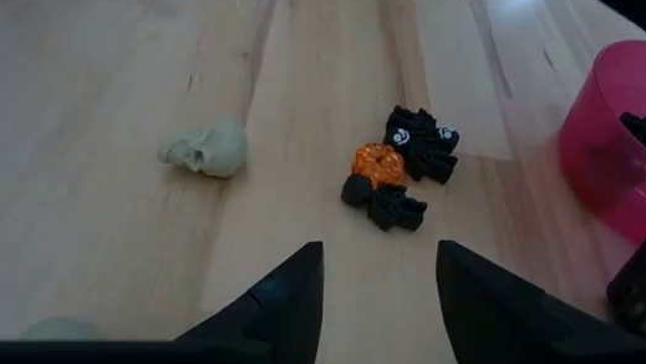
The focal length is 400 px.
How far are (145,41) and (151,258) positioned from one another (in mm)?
129

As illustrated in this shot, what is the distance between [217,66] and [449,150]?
127 millimetres

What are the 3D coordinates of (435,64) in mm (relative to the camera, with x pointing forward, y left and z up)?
(246, -69, 72)

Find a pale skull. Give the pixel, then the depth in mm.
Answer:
(205, 150), 159 mm

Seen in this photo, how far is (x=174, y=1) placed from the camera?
24.5cm

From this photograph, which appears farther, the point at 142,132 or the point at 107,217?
the point at 142,132

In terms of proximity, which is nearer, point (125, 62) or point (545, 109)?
point (125, 62)

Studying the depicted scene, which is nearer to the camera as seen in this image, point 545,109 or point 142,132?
point 142,132

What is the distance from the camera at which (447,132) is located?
0.641 ft

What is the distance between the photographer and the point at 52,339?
0.110 meters

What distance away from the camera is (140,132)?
180mm

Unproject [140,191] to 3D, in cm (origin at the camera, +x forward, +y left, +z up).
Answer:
(16.2, 7.2, -0.4)

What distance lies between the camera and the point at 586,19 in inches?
12.55

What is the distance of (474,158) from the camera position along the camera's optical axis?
0.200 metres

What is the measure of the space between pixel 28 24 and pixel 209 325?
225 millimetres

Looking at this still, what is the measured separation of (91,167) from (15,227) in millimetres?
33

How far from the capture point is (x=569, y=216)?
187mm

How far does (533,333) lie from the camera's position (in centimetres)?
5.9
